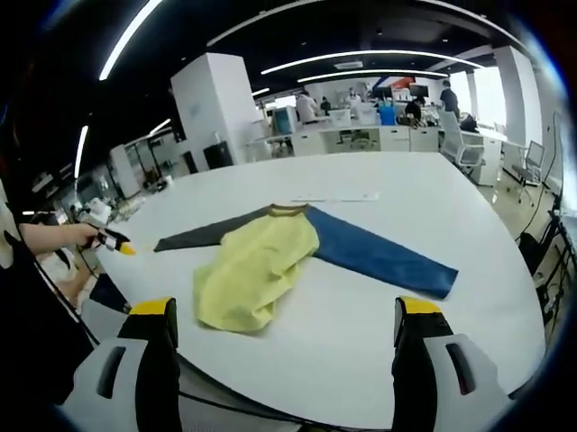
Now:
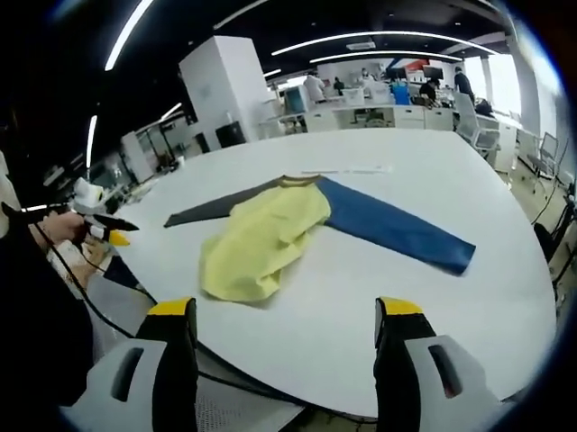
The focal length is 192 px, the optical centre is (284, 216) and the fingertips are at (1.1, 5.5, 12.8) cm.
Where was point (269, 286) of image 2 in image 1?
[264, 317]
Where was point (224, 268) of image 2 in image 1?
[219, 298]
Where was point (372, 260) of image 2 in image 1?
[360, 290]
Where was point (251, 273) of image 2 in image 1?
[246, 304]
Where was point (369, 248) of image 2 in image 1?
[356, 279]
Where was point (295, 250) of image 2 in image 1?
[286, 282]
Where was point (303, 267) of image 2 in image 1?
[295, 298]
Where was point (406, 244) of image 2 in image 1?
[391, 273]
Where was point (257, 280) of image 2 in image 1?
[252, 312]
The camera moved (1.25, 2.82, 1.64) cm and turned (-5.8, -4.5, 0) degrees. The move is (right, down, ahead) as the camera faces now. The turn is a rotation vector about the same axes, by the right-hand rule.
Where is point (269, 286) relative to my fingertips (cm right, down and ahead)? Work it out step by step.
Same point in image 1: (264, 317)
Lens distortion: too large to triangulate
Depth ~ 28.4 cm
Right of the camera ~ -2.3 cm
Down from the camera ~ 10.9 cm
From the fingertips = (right, down, depth) - fingertips = (-2.3, 10.9, 28.4) - (1.1, 5.5, 12.8) = (-3.4, 5.4, 15.6) cm
Would the fingertips close on that exact spot? no
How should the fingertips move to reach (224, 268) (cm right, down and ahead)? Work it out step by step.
Same point in image 1: (219, 298)
Lens distortion: too large to triangulate
Depth ~ 34.3 cm
Right of the camera ~ -11.3 cm
Down from the camera ~ 9.9 cm
From the fingertips = (right, down, depth) - fingertips = (-11.3, 9.9, 34.3) - (1.1, 5.5, 12.8) = (-12.4, 4.4, 21.5) cm
Would the fingertips close on that exact spot? no
